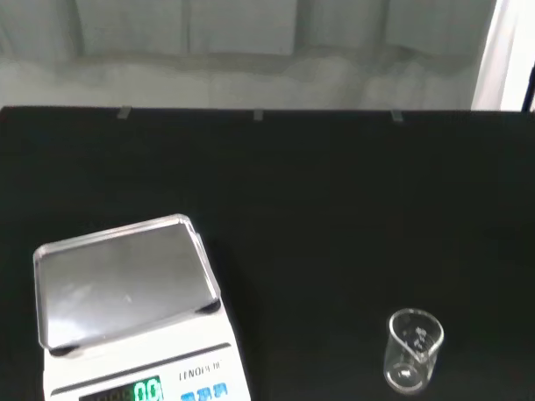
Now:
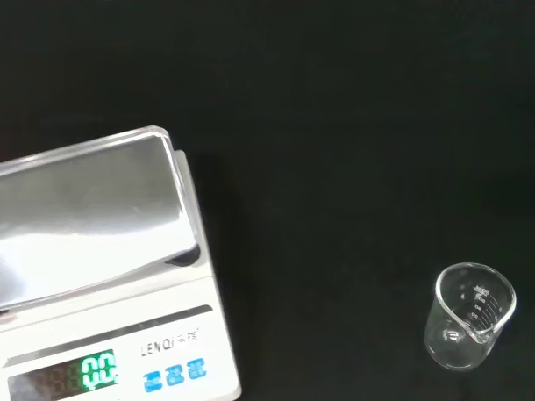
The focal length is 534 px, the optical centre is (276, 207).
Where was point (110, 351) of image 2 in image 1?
[156, 377]
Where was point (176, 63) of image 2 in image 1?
[185, 169]
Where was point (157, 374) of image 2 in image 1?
[191, 394]
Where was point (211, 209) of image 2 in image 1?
[220, 278]
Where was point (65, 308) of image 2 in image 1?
[120, 345]
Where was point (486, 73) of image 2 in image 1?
[421, 183]
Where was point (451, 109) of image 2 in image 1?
[397, 208]
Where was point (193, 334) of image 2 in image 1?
[217, 364]
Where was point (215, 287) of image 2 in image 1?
[232, 328]
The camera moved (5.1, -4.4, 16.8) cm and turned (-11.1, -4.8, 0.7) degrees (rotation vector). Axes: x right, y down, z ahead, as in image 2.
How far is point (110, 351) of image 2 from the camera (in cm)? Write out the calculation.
Same point in image 1: (156, 377)
Lens distortion: small
Corrected for the turn = (156, 377) rotated by (11.1, 4.8, -0.7) degrees = (208, 268)
Shift in x = 208 - 110 = 98 px
Pixels from centre = 208 - 276 = -68 px
Depth = (focal length × move right - pixels from centre × move ahead) / shift = (534 × 5.1 - (-68) × 16.8) / 98 = (2723.4 - (-1142.4)) / 98 = 3865.8 / 98 = 39.4 cm
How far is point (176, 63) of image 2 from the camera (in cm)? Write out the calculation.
Same point in image 1: (185, 169)
Lens distortion: small
Corrected for the turn = (185, 169) rotated by (11.1, 4.8, -0.7) degrees = (227, 64)
Shift in x = 227 - 176 = 51 px
Pixels from centre = 227 - 276 = -49 px
Depth = (focal length × move right - pixels from centre × move ahead) / shift = (534 × 5.1 - (-49) × 16.8) / 51 = (2723.4 - (-823.2)) / 51 = 3546.6 / 51 = 69.5 cm
